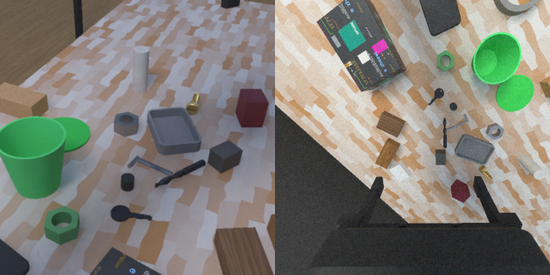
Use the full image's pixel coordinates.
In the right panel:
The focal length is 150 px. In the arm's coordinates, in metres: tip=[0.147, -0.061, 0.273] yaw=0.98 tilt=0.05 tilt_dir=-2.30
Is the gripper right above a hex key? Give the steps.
Hex key: at (460, 124)
Spot straight below the gripper: (433, 116)
Error right in the picture: about 0.074 m
Error up in the picture: about -0.021 m
Picture right, in the arm's axes = (cos(yaw), sin(yaw)) = (cos(0.98), sin(0.98)) = (0.557, 0.830)
Picture up, in the arm's axes = (-sin(yaw), cos(yaw)) = (-0.830, 0.557)
Move = error right * picture right + error up * picture up = 0.074 * (0.557, 0.830) + (-0.021) * (-0.830, 0.557) = (0.059, 0.050) m
Target = tip + move = (0.147, -0.061) + (0.059, 0.050) = (0.206, -0.011) m
Length of the move = sqrt(0.059^2 + 0.050^2) = 0.077 m
Lined up (within 0.02 m)? 0.077 >= 0.02, so no
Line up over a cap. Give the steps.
Cap: at (453, 106)
Spot straight below the gripper: (433, 116)
Error right in the picture: about 0.053 m
Error up in the picture: about 0.031 m
Picture right, in the arm's axes = (cos(yaw), sin(yaw)) = (cos(0.98), sin(0.98)) = (0.557, 0.830)
Picture up, in the arm's axes = (-sin(yaw), cos(yaw)) = (-0.830, 0.557)
Move = error right * picture right + error up * picture up = 0.053 * (0.557, 0.830) + 0.031 * (-0.830, 0.557) = (0.004, 0.061) m
Target = tip + move = (0.147, -0.061) + (0.004, 0.061) = (0.151, 0.000) m
Length of the move = sqrt(0.004^2 + 0.061^2) = 0.061 m
Lined up before moving (within 0.02 m)? 0.061 >= 0.02, so no
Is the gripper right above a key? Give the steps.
Key: at (437, 95)
Spot straight below the gripper: (433, 116)
Error right in the picture: about 0.010 m
Error up in the picture: about 0.056 m
Picture right, in the arm's axes = (cos(yaw), sin(yaw)) = (cos(0.98), sin(0.98)) = (0.557, 0.830)
Picture up, in the arm's axes = (-sin(yaw), cos(yaw)) = (-0.830, 0.557)
Move = error right * picture right + error up * picture up = 0.010 * (0.557, 0.830) + 0.056 * (-0.830, 0.557) = (-0.041, 0.039) m
Target = tip + move = (0.147, -0.061) + (-0.041, 0.039) = (0.106, -0.022) m
Length of the move = sqrt((-0.041)^2 + 0.039^2) = 0.057 m
Lined up (within 0.02 m)? 0.057 >= 0.02, so no
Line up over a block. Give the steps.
Block: at (440, 157)
Spot straight below the gripper: (433, 116)
Error right in the picture: about 0.022 m
Error up in the picture: about -0.114 m
Picture right, in the arm's axes = (cos(yaw), sin(yaw)) = (cos(0.98), sin(0.98)) = (0.557, 0.830)
Picture up, in the arm's axes = (-sin(yaw), cos(yaw)) = (-0.830, 0.557)
Move = error right * picture right + error up * picture up = 0.022 * (0.557, 0.830) + (-0.114) * (-0.830, 0.557) = (0.107, -0.045) m
Target = tip + move = (0.147, -0.061) + (0.107, -0.045) = (0.254, -0.106) m
Length of the move = sqrt(0.107^2 + (-0.045)^2) = 0.116 m
Lined up before moving (within 0.02 m)? 0.116 >= 0.02, so no
